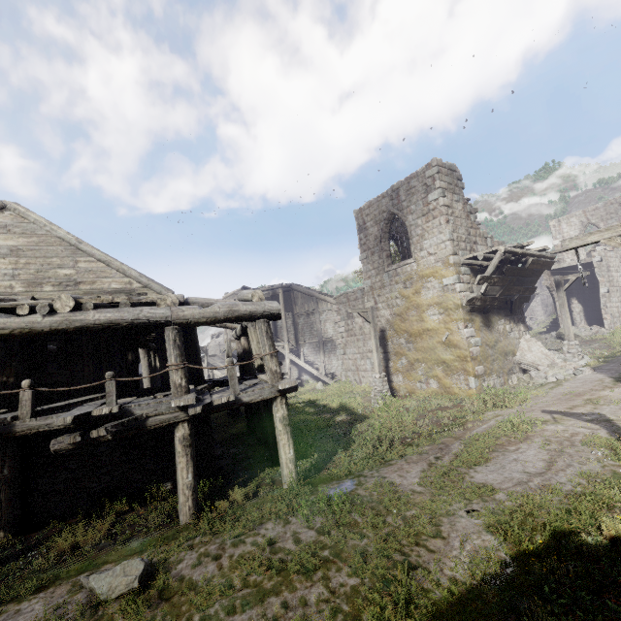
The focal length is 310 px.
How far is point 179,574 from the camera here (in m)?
5.05

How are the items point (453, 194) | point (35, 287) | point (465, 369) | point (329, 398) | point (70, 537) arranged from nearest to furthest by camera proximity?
point (70, 537), point (35, 287), point (465, 369), point (453, 194), point (329, 398)

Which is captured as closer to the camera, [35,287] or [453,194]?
[35,287]

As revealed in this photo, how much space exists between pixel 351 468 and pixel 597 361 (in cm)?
1510

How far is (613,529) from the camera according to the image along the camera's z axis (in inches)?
187

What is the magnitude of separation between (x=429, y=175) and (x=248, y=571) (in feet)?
53.4

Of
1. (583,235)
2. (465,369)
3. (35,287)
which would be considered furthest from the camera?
(465,369)

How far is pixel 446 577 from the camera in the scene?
4.29 meters

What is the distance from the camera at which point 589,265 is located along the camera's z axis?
27.0 meters

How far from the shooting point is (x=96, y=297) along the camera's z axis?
840 cm

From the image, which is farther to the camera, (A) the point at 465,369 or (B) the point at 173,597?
(A) the point at 465,369

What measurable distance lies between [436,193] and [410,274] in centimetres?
402

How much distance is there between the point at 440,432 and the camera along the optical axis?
9.84 meters

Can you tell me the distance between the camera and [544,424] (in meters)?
9.27

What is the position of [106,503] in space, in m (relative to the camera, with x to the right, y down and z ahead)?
(-5.48, 5.17, 8.33)

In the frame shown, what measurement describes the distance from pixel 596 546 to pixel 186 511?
7485mm

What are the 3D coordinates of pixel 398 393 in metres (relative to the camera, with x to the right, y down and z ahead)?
(4.88, 4.61, 17.27)

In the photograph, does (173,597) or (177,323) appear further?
(177,323)

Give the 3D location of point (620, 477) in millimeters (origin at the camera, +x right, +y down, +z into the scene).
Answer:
(6115, 3302, 6125)

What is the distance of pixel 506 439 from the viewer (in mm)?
8664

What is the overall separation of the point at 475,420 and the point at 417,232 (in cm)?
934

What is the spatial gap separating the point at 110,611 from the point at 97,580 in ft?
1.96

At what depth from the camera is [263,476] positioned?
30.3 feet
